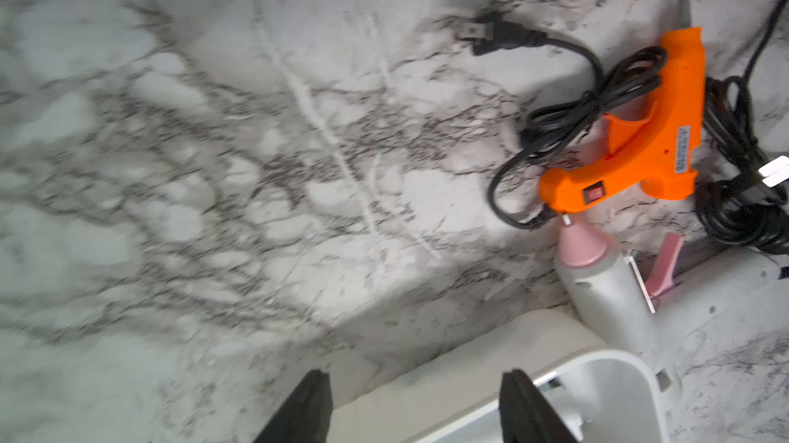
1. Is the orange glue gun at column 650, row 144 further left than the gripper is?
no
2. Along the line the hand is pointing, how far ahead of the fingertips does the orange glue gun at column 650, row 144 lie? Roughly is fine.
14 cm
